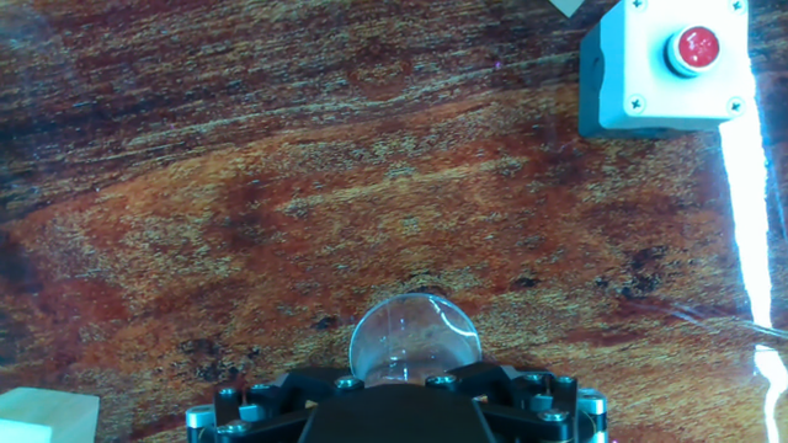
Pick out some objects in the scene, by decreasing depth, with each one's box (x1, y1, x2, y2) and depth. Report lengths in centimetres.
white object: [0, 388, 100, 443]; 35.1 cm
white object: [581, 0, 751, 133]; 32.6 cm

